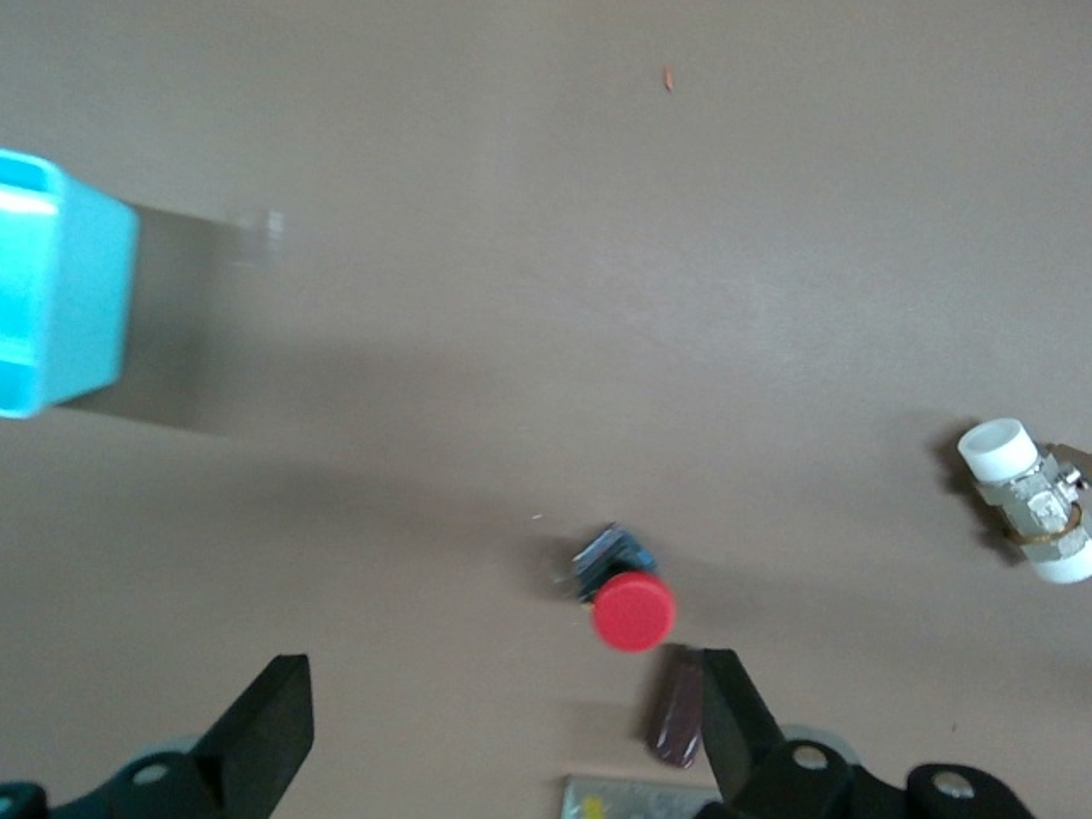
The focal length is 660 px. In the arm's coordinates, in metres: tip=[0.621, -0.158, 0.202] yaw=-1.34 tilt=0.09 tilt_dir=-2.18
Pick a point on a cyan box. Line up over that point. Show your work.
Cyan box: pixel (60, 309)
Spot straight below the gripper: (510, 473)
Gap right in the image ≈ -0.191 m
Gap up in the image ≈ 0.093 m
Image right, in the arm's axes = (cos(yaw), sin(yaw)) = (cos(-1.34), sin(-1.34)) = (0.229, -0.973)
Image up, in the arm's axes = (-sin(yaw), cos(yaw)) = (0.973, 0.229)
Move = gap right × image right + gap up × image up = -0.191 × (0.229, -0.973) + 0.093 × (0.973, 0.229) = (0.047, 0.207) m
Target = tip + move = (0.621, -0.158) + (0.047, 0.207) = (0.668, 0.049) m
Length of the move = √(0.047² + 0.207²) = 0.212 m
Lined up to begin with (within 0.02 m)? 0.212 ≥ 0.02, so no
